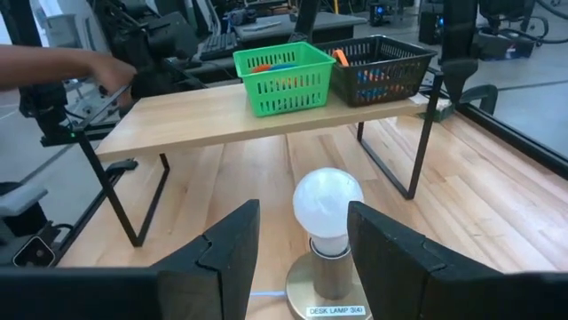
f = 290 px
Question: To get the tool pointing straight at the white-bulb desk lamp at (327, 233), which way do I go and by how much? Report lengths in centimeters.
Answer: right: 2.6 centimeters; down: 7.6 centimeters

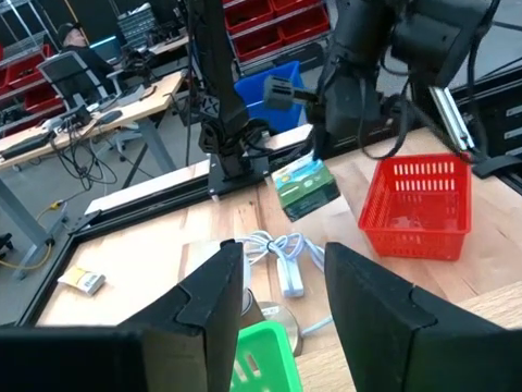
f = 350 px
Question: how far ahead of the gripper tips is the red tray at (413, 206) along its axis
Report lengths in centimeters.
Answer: 35.6 centimeters

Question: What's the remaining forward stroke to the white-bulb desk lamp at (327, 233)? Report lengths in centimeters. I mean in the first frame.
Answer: 9.6 centimeters

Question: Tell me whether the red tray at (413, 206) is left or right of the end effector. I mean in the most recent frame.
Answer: right

